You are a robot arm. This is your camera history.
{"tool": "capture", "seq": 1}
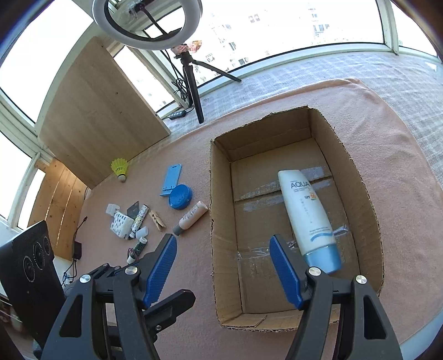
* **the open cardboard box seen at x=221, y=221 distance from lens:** 21 centimetres.
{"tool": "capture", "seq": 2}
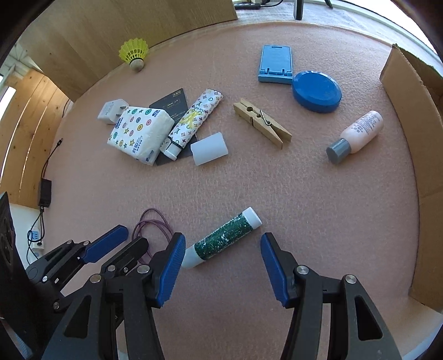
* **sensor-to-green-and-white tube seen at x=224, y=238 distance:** 13 centimetres.
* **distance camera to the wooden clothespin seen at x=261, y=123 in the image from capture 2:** 14 centimetres.
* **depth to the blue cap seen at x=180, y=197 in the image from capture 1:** 31 centimetres.
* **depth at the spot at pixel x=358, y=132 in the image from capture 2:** 11 centimetres.
